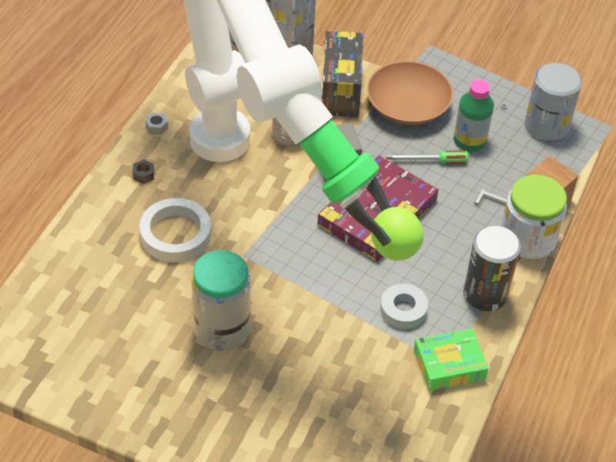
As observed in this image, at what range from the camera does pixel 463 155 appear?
2045 mm

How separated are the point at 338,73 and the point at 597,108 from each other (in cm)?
156.1

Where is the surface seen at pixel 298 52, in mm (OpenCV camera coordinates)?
(-12, -213, 1552)

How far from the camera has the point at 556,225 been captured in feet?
6.187

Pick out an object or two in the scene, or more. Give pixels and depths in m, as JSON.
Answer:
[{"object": "jar", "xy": [221, 300], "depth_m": 1.724}]

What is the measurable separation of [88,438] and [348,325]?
39.9 cm

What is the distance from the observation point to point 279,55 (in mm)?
1552

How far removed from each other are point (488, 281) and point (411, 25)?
1937 mm

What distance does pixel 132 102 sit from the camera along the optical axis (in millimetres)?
3413

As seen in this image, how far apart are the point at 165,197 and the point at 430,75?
0.496m

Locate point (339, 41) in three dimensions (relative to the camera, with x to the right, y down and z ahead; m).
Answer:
(0.051, -0.310, 2.123)

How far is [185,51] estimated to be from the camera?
2.207m

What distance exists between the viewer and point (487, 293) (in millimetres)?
1839

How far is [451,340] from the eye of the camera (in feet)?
5.927

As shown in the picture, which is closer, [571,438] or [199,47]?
[199,47]

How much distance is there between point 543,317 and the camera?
3.008 metres

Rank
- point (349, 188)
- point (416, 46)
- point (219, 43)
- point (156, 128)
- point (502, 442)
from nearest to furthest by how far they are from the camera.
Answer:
point (349, 188) < point (219, 43) < point (156, 128) < point (502, 442) < point (416, 46)

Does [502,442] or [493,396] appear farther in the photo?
[502,442]
